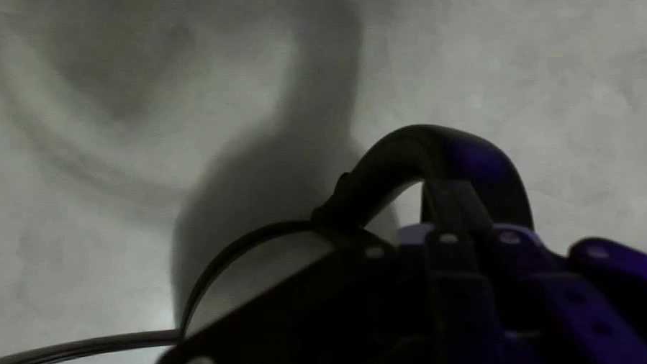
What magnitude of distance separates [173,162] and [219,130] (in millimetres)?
37

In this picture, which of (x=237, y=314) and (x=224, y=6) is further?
(x=224, y=6)

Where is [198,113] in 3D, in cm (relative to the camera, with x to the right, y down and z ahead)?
(-8.4, -4.7, 36.1)

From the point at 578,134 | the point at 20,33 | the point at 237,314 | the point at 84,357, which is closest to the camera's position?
the point at 237,314

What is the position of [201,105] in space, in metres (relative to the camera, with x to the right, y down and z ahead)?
(-0.082, -0.052, 0.360)

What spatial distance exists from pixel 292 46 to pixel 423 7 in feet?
0.35

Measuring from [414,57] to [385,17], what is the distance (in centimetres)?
3.7

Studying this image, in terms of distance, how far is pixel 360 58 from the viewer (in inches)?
15.04

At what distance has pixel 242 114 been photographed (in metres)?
0.37

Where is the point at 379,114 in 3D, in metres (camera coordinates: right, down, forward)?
(0.042, -0.051, 0.388)

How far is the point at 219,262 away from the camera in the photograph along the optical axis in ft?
1.18

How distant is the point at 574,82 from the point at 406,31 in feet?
0.50

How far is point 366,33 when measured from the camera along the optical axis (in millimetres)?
382

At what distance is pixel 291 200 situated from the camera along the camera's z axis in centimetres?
37.9

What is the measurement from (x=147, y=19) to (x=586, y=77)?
34.3 cm

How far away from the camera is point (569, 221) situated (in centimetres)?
43.1

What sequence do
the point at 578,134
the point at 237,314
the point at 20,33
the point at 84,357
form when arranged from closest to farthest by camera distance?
the point at 237,314
the point at 20,33
the point at 84,357
the point at 578,134

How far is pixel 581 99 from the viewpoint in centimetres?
42.5

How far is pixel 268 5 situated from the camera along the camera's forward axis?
365mm

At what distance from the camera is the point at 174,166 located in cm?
36.0

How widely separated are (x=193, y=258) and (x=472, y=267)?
11.20 inches

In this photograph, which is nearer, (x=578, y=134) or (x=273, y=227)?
(x=273, y=227)

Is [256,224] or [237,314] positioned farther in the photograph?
[256,224]
